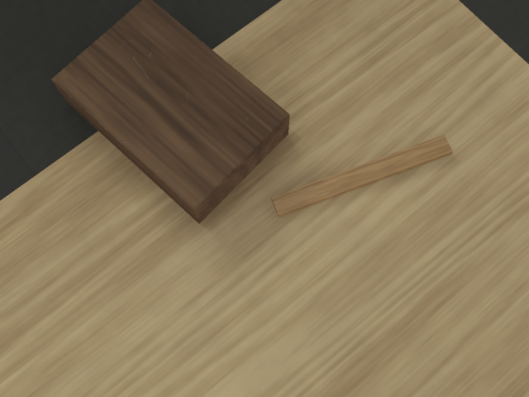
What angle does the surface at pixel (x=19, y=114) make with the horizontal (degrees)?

0°

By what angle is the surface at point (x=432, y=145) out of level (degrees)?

0°

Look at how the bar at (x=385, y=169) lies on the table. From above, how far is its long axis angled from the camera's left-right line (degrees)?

21°

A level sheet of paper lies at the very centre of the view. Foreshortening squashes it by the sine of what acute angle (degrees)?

72°

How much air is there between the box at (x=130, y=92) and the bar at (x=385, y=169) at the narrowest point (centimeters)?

2.2 cm

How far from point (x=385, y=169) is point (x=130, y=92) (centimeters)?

16.5 cm

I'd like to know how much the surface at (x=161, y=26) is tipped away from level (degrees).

0°

